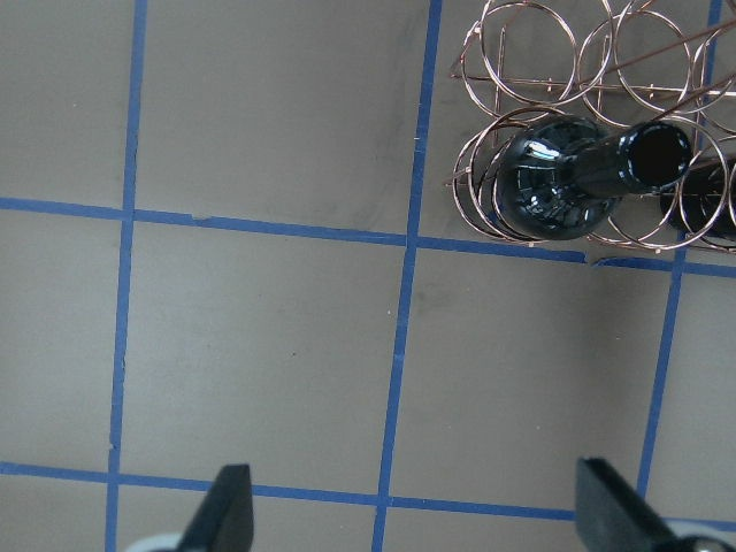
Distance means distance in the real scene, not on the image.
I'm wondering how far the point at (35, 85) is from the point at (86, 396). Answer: 10.6 inches
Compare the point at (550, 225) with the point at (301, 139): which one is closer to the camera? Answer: the point at (550, 225)
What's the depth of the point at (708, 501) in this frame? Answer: 19.4 inches
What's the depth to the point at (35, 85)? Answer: 17.4 inches
